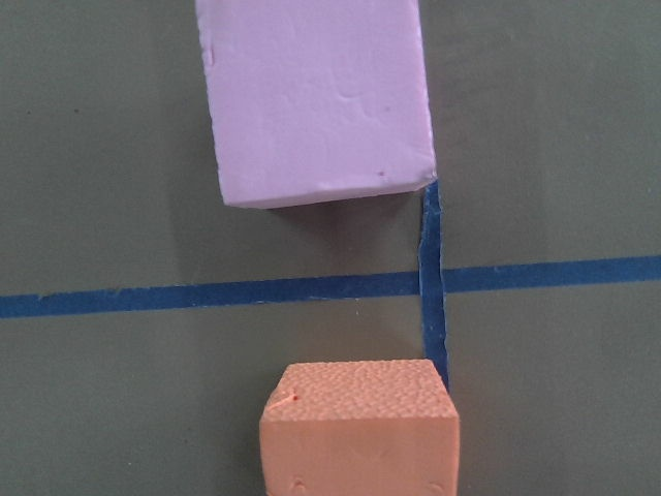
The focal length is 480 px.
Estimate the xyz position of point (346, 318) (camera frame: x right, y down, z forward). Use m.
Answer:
(0.007, 0.029, 0.199)

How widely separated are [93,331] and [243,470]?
88 millimetres

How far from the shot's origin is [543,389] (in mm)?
196

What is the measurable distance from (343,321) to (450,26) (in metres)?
0.126

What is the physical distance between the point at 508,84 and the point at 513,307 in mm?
89

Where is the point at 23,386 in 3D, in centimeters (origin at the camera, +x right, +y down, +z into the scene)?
(-13.5, 6.0, 21.0)

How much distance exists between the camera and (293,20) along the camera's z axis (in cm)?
13.5

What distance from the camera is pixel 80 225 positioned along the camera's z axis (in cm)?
20.4

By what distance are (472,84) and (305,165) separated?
9.2cm

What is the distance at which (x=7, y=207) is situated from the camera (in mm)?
205

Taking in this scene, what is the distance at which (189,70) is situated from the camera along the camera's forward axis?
19.7cm

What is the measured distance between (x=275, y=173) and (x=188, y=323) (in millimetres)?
95

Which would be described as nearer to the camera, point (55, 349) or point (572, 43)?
point (572, 43)

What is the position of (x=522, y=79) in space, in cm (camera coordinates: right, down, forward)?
(7.6, -6.7, 18.9)

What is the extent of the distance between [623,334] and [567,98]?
0.317ft

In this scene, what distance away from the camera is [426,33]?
0.624ft

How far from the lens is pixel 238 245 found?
0.200 metres

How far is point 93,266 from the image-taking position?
0.204m

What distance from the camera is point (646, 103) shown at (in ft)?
0.612
